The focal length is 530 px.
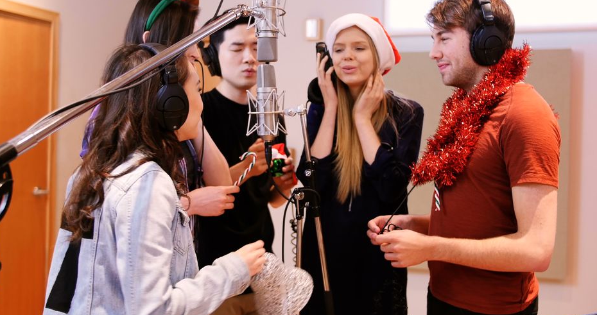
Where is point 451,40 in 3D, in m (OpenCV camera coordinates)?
(0.45, -0.35, 1.56)

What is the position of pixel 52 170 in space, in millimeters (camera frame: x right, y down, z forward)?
(-1625, 84, 3554)

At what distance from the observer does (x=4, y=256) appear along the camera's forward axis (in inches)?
128

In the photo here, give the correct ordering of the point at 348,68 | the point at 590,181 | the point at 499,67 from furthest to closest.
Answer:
the point at 590,181 > the point at 348,68 > the point at 499,67

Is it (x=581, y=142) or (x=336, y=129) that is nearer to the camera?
(x=336, y=129)

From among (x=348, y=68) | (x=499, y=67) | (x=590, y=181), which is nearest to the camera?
(x=499, y=67)

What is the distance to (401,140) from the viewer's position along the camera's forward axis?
192cm

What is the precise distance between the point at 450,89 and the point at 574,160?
2.85 feet

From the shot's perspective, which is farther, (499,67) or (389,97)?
(389,97)

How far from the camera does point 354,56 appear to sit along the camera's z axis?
77.0 inches

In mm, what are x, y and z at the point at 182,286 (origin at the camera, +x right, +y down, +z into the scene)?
(-245, 273, 1135)

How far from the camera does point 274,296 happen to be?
4.19ft

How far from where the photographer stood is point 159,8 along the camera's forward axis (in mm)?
1783

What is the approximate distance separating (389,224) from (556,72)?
2.21 meters

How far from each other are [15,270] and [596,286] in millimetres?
3586

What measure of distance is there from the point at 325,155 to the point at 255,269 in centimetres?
78

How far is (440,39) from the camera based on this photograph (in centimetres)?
160

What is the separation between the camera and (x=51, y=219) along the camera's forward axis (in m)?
3.54

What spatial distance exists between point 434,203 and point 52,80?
9.37 feet

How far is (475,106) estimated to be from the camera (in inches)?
58.0

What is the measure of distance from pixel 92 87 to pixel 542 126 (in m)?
3.33

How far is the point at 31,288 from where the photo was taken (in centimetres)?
346

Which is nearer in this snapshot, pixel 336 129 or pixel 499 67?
pixel 499 67
